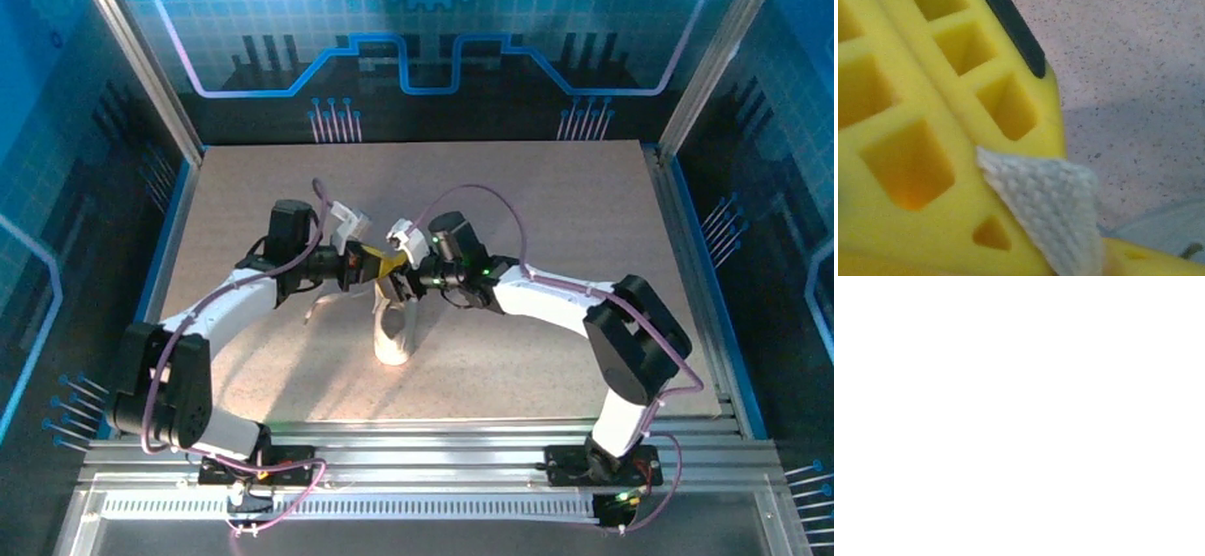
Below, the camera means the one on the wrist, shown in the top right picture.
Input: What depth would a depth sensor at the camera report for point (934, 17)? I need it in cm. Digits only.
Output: 6.6
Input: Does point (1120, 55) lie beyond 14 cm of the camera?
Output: Yes.
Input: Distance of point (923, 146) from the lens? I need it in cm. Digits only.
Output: 5.2
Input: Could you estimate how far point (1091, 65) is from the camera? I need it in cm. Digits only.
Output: 30.0
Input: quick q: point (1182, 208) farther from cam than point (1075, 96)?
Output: No.
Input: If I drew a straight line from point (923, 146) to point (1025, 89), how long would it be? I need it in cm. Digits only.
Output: 2.2
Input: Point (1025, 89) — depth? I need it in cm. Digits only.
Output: 6.4
